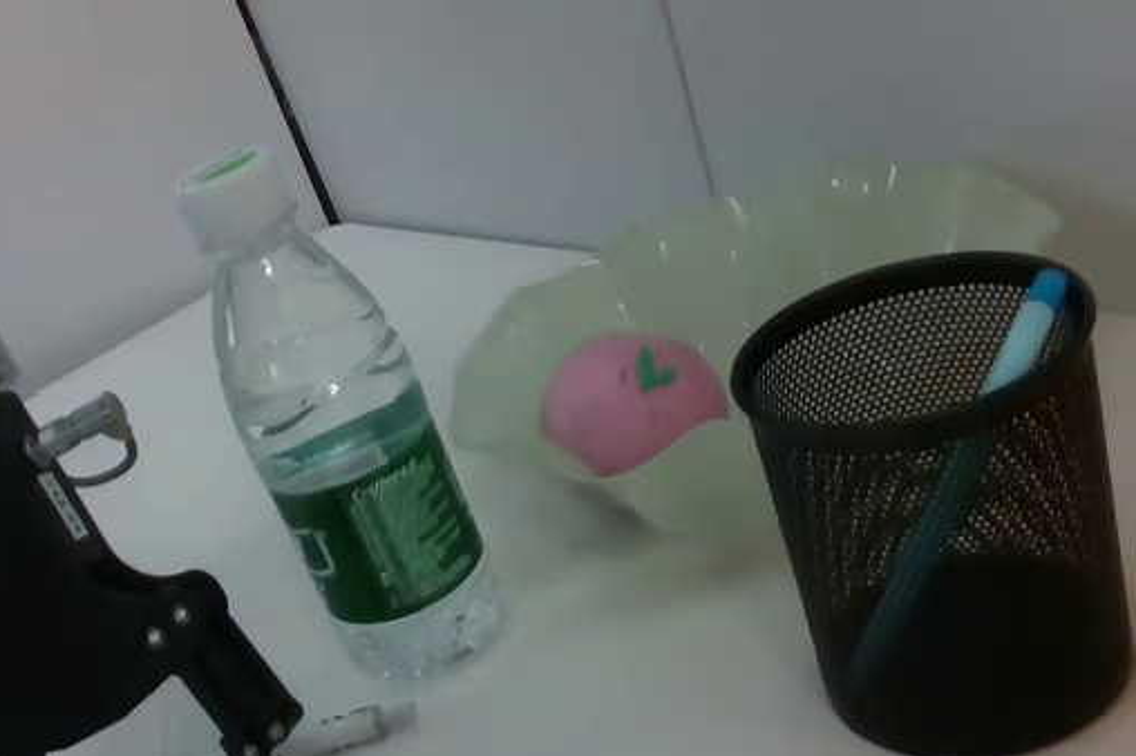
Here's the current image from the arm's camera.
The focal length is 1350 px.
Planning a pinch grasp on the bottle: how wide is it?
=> around 2.3 in
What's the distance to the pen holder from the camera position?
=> around 12.7 in
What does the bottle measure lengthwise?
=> around 7.0 in
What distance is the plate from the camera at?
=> around 21.3 in
